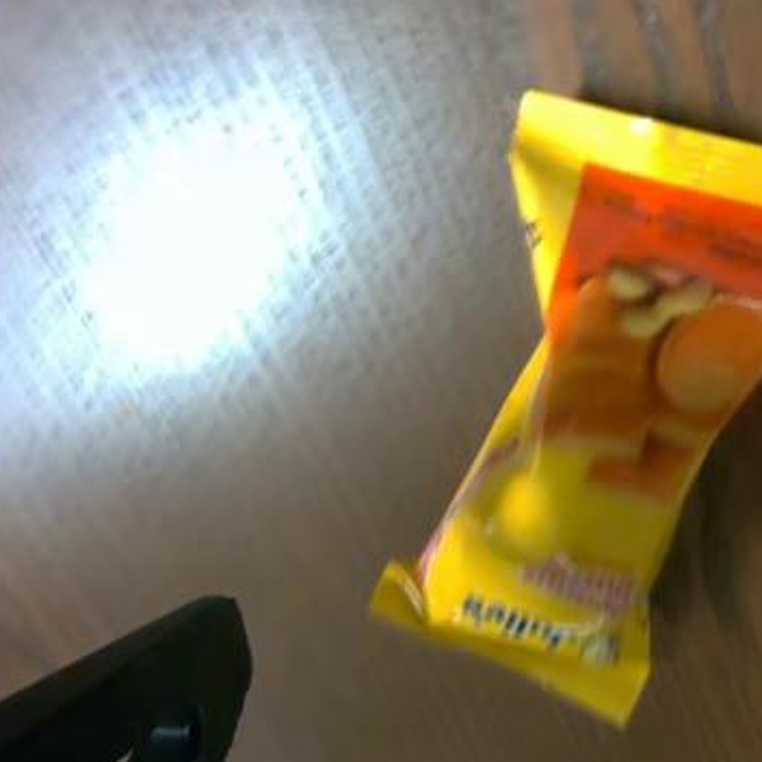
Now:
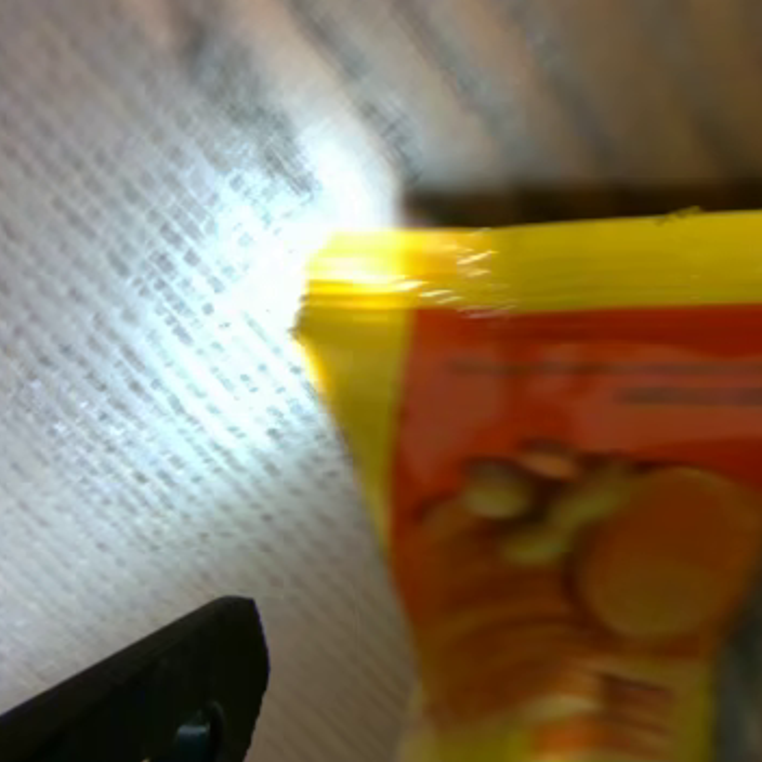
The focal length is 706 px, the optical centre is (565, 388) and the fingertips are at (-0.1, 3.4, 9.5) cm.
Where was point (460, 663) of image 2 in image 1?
[575, 390]
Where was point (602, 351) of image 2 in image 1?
[706, 219]
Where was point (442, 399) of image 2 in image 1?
[599, 219]
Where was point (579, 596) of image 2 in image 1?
[655, 367]
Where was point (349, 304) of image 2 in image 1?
[550, 141]
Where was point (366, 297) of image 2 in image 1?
[561, 140]
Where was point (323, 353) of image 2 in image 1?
[528, 168]
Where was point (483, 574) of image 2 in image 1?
[606, 333]
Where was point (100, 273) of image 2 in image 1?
[331, 88]
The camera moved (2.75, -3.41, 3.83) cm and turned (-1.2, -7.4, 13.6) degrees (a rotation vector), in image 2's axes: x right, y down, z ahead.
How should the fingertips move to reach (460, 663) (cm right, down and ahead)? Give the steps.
Match in image 1: (575, 390)
Lens distortion: small
Corrected for the turn = (575, 390) rotated by (1.2, 7.4, -13.6) degrees = (664, 362)
Parallax in y = 362 - 663 = -301 px
Pixels from centre = 362 - 388 = -26 px
Depth = (focal length * move down - pixels from centre * move ahead) / parallax = (706 * (-3.41) - (-26) * 3.83) / (-301) = (-2407.46 - (-99.58)) / (-301) = -2307.88 / (-301) = 7.7 cm
Right of the camera = (x - centre x) * depth / focal length = (460 - 565) * 7.7 / 706 = -1.1 cm
Down from the camera = (y - centre y) * depth / focal length = (663 - 388) * 7.7 / 706 = 3.0 cm
Offset = (right, down, depth) - fingertips = (-1.1, 3.0, 7.7) - (-0.1, 3.4, 9.5) = (-1.0, -0.4, -1.8) cm
Between the fingers? maybe
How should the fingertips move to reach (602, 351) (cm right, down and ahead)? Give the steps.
Match in image 1: (706, 219)
Lens distortion: small
Corrected for the turn = (706, 219) rotated by (1.2, 7.4, -13.6) degrees = (756, 157)
Parallax in y = 157 - 351 = -194 px
Pixels from centre = 157 - 388 = -231 px
Depth = (focal length * move down - pixels from centre * move ahead) / parallax = (706 * (-3.41) - (-231) * 3.83) / (-194) = (-2407.46 - (-884.73)) / (-194) = -1522.73 / (-194) = 7.8 cm
Right of the camera = (x - centre x) * depth / focal length = (602 - 565) * 7.8 / 706 = 0.4 cm
Down from the camera = (y - centre y) * depth / focal length = (351 - 388) * 7.8 / 706 = -0.4 cm
Offset = (right, down, depth) - fingertips = (0.4, -0.4, 7.8) - (-0.1, 3.4, 9.5) = (0.5, -3.8, -1.7) cm
Between the fingers? no
